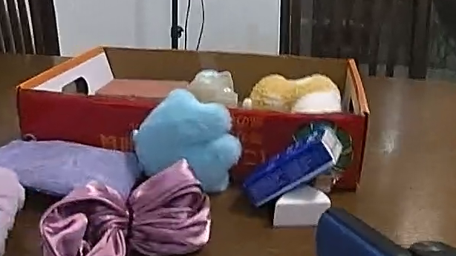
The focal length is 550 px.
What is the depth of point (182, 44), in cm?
228.5
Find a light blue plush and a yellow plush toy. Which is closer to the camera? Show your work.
Light blue plush: at (186, 129), depth ≈ 44.8 cm
Yellow plush toy: at (310, 96), depth ≈ 57.5 cm
Compare the depths: 44.8 < 57.5
Answer: light blue plush
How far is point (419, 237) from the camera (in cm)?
37.6
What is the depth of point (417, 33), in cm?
139.1
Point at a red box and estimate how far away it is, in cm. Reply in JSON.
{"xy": [62, 105], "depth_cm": 51.7}
